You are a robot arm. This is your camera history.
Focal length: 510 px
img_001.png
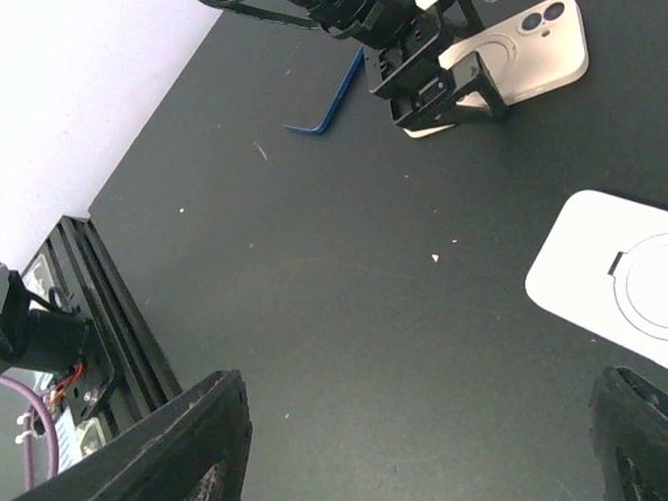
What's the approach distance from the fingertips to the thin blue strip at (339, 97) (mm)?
426 millimeters.

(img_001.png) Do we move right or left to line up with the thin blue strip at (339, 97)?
Left.

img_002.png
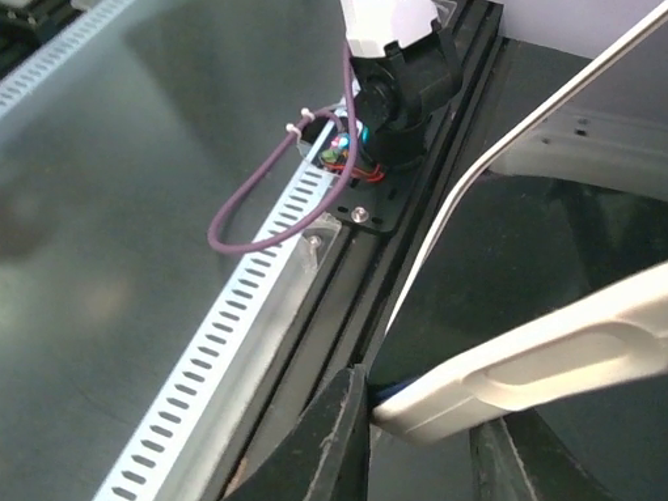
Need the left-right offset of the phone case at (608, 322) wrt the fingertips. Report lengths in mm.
Right by 17 millimeters.

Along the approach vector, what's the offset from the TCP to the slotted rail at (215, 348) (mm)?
257 millimeters.

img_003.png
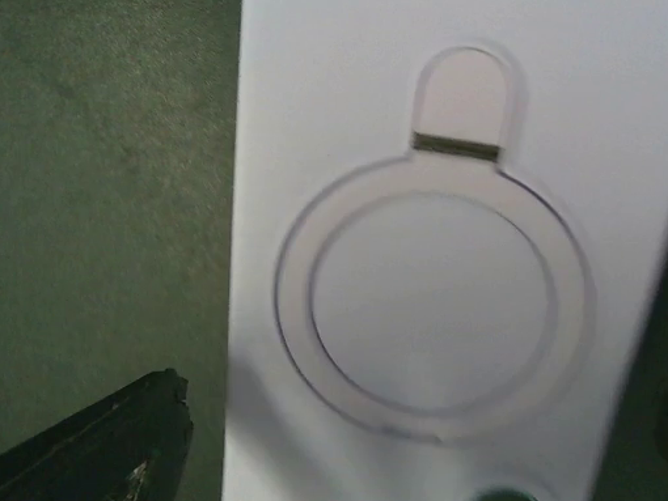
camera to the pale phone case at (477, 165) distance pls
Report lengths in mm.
93 millimeters.

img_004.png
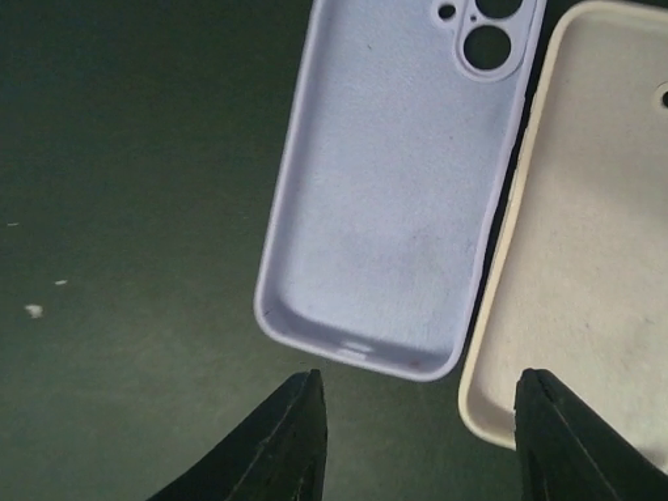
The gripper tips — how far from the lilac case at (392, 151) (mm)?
104 millimeters.

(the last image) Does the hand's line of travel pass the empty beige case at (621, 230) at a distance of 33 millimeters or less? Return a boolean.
False

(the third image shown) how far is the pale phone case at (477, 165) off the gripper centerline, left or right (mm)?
Right by 10 millimeters.

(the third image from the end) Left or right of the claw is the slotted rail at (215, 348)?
Left.

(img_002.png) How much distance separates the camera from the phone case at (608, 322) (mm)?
48 millimeters.

